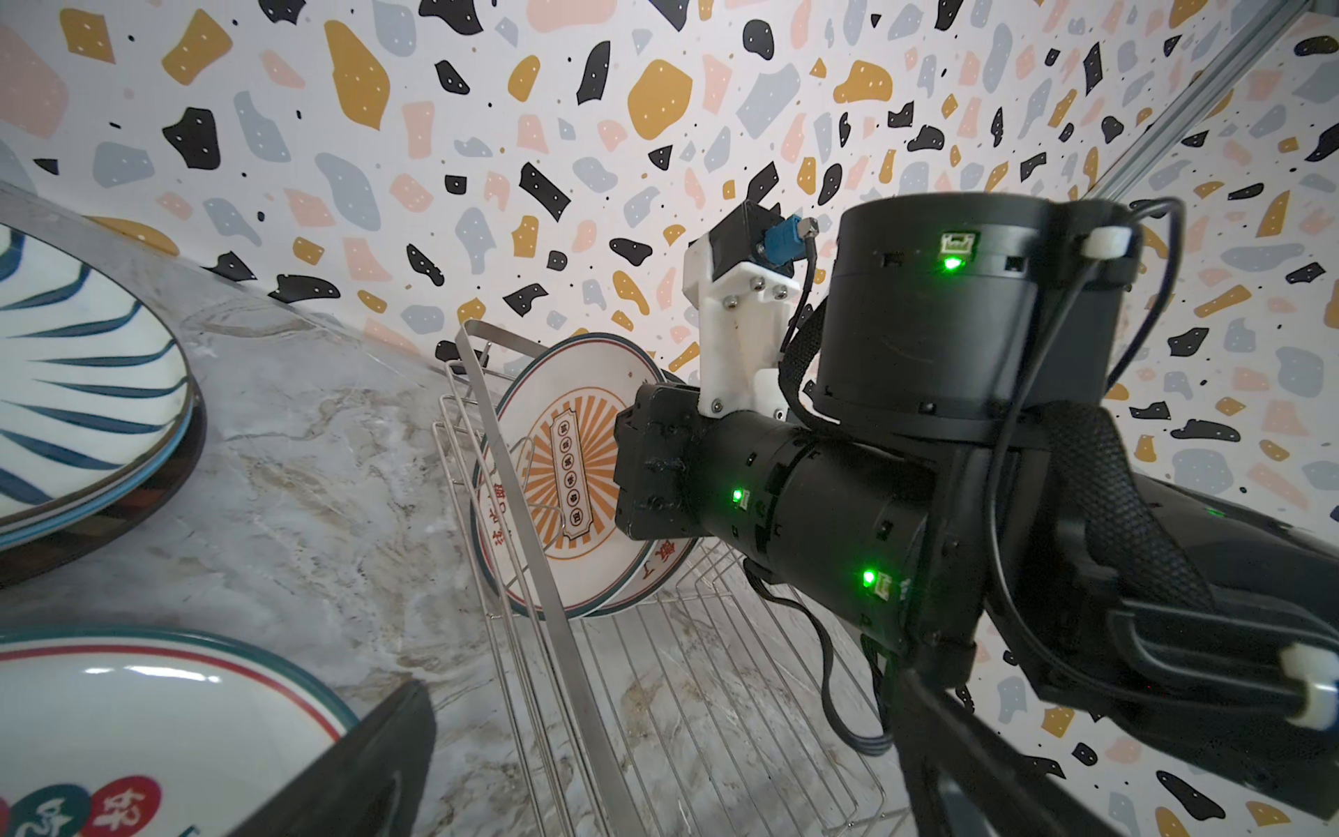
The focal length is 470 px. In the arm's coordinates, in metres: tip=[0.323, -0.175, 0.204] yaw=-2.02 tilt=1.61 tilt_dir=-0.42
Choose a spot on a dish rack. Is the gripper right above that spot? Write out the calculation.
Dish rack: at (662, 704)
Going straight down, the gripper lands: below the image
Error right in the image ~ 0.145 m
Error up in the image ~ 0.189 m
Image right, in the arm's axes = (cos(yaw), sin(yaw)) = (cos(-2.02), sin(-2.02)) = (-0.434, -0.901)
Image up, in the arm's axes = (-sin(yaw), cos(yaw)) = (0.901, -0.434)
Move = error right * image right + error up * image up = 0.145 * (-0.434, -0.901) + 0.189 * (0.901, -0.434) = (0.107, -0.213) m
New position = tip + move = (0.323, -0.175) + (0.107, -0.213) = (0.430, -0.388) m
Length of the move = sqrt(0.107**2 + (-0.213)**2) = 0.238 m
Lined up (within 0.02 m)? 0.238 >= 0.02, so no
